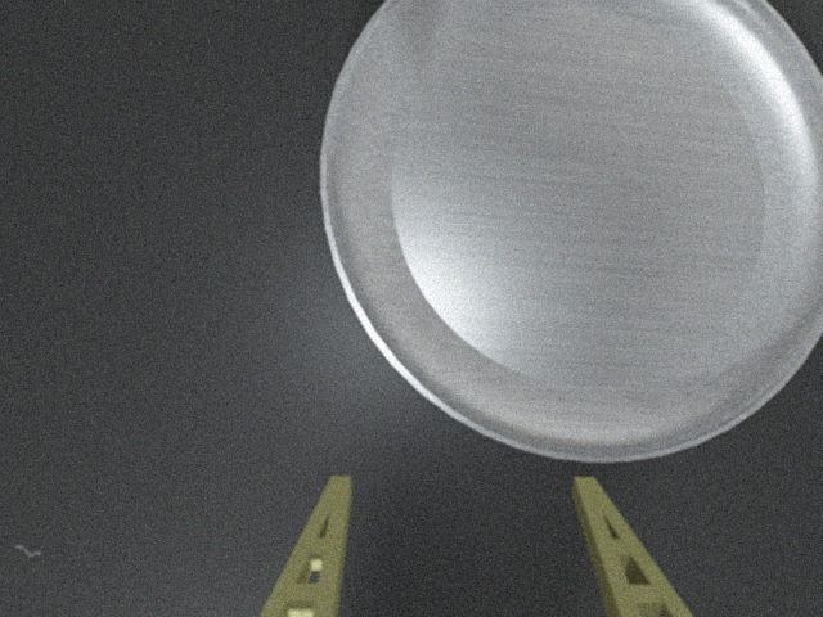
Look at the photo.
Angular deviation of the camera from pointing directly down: 8°
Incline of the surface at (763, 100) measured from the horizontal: 17°
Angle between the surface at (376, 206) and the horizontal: 15°
